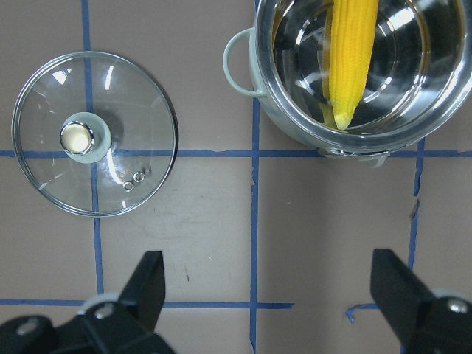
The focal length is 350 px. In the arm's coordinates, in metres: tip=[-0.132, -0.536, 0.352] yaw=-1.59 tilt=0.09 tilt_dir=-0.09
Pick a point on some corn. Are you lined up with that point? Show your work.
Corn: pixel (351, 59)
Going straight down, the gripper lands at: (254, 176)
Error right in the picture ~ 0.110 m
Error up in the picture ~ 0.141 m
Picture right, in the arm's axes = (cos(yaw), sin(yaw)) = (cos(-1.59), sin(-1.59)) = (-0.019, -1.000)
Picture up, in the arm's axes = (-sin(yaw), cos(yaw)) = (1.000, -0.019)
Move = error right * picture right + error up * picture up = 0.110 * (-0.019, -1.000) + 0.141 * (1.000, -0.019) = (0.139, -0.113) m
Target = tip + move = (-0.132, -0.536) + (0.139, -0.113) = (0.007, -0.649) m
Length of the move = sqrt(0.139**2 + (-0.113)**2) = 0.179 m
Lined up (within 0.02 m)? 0.179 >= 0.02, so no
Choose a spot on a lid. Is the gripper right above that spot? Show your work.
Lid: pixel (95, 133)
Going straight down, the gripper lands at: (254, 176)
Error right in the picture ~ -0.206 m
Error up in the picture ~ 0.063 m
Picture right, in the arm's axes = (cos(yaw), sin(yaw)) = (cos(-1.59), sin(-1.59)) = (-0.019, -1.000)
Picture up, in the arm's axes = (-sin(yaw), cos(yaw)) = (1.000, -0.019)
Move = error right * picture right + error up * picture up = -0.206 * (-0.019, -1.000) + 0.063 * (1.000, -0.019) = (0.067, 0.205) m
Target = tip + move = (-0.132, -0.536) + (0.067, 0.205) = (-0.065, -0.331) m
Length of the move = sqrt(0.067**2 + 0.205**2) = 0.216 m
Lined up (within 0.02 m)? 0.216 >= 0.02, so no
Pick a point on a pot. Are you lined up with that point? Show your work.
Pot: pixel (259, 71)
Going straight down, the gripper lands at: (254, 176)
Error right in the picture ~ 0.005 m
Error up in the picture ~ 0.120 m
Picture right, in the arm's axes = (cos(yaw), sin(yaw)) = (cos(-1.59), sin(-1.59)) = (-0.019, -1.000)
Picture up, in the arm's axes = (-sin(yaw), cos(yaw)) = (1.000, -0.019)
Move = error right * picture right + error up * picture up = 0.005 * (-0.019, -1.000) + 0.120 * (1.000, -0.019) = (0.120, -0.007) m
Target = tip + move = (-0.132, -0.536) + (0.120, -0.007) = (-0.012, -0.543) m
Length of the move = sqrt(0.120**2 + (-0.007)**2) = 0.120 m
Lined up (within 0.02 m)? 0.120 >= 0.02, so no
